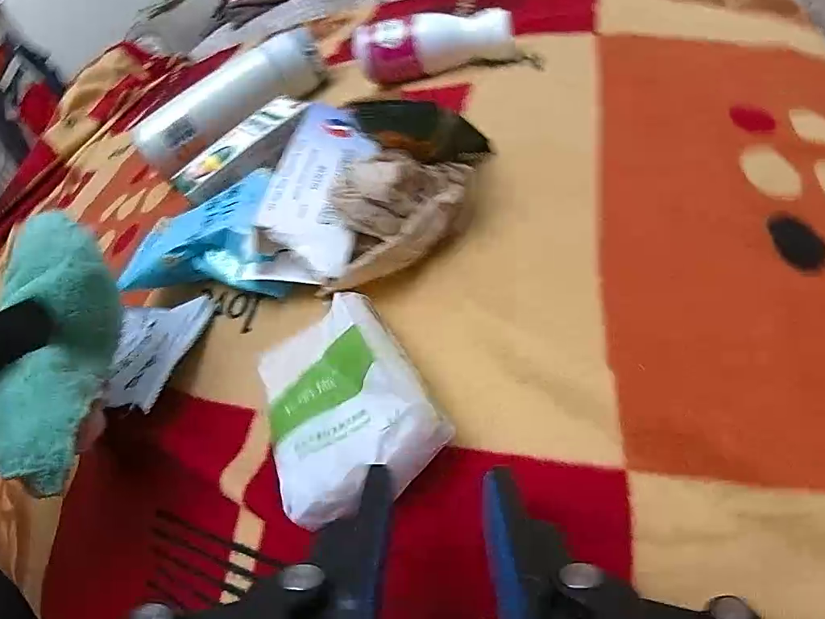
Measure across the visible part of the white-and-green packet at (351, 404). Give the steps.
True span ≈ 5.5 cm
Edge pixels: (272, 454), (413, 366)
Span in pixels = √((413 - 272)² + (454 - 366)²) = 166 px
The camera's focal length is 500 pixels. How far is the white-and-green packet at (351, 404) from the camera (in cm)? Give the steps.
Depth = focal length · true span / span in pixels = 500 · 5.5 / 166 = 16.6 cm
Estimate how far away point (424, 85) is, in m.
0.315
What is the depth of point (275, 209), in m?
0.212
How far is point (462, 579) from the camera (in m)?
0.135
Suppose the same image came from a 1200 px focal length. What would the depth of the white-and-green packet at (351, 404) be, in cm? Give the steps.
Depth = focal length · true span / span in pixels = 1200 · 5.5 / 166 = 39.8 cm
